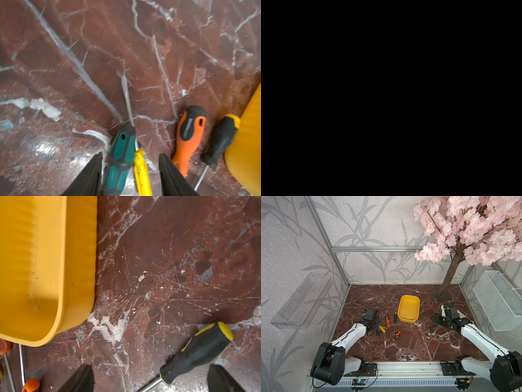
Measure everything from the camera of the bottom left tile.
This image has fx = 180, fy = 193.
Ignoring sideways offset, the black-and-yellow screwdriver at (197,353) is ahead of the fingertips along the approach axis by 5 centimetres.
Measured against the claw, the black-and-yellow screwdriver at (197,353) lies right.
